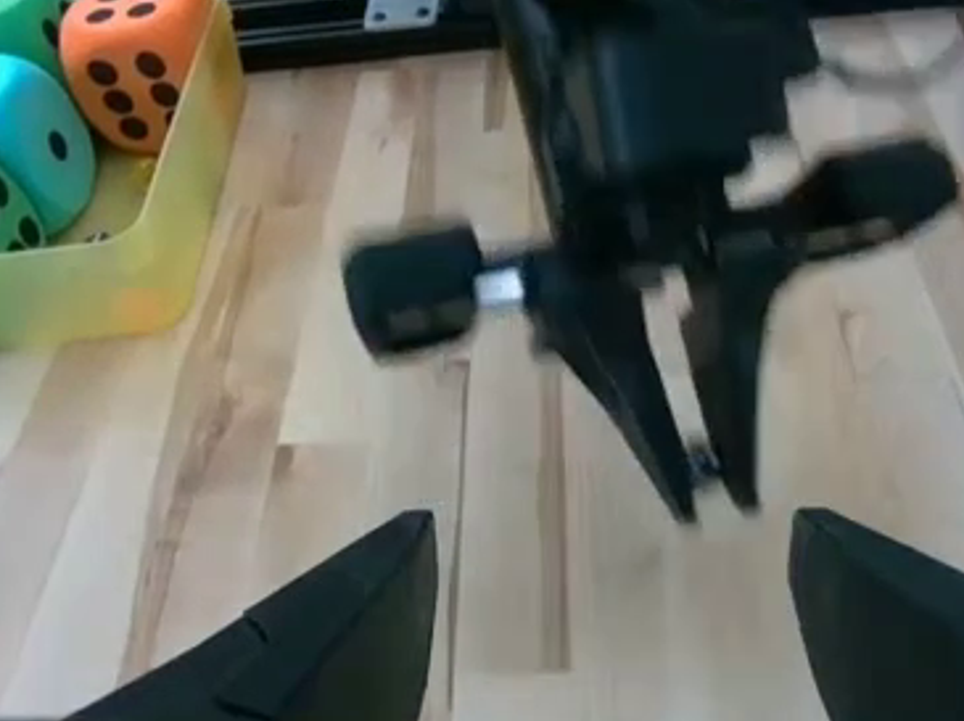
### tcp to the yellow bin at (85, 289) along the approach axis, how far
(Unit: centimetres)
About 30.6 centimetres

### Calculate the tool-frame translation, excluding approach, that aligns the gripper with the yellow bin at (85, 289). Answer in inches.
Left 9.1 inches, down 1.5 inches

